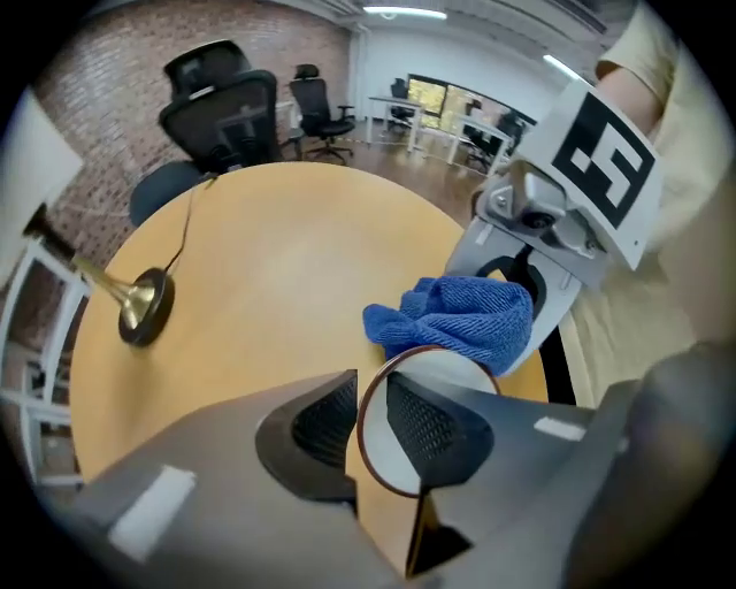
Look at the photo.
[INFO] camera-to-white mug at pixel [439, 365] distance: 10cm
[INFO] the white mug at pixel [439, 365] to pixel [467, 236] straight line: 9cm
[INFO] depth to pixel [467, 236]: 11cm
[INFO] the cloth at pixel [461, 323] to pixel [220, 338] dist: 24cm
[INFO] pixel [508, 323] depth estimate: 8cm
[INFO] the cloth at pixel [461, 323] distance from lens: 9cm
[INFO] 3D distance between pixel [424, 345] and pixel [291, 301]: 16cm
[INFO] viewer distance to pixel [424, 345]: 11cm
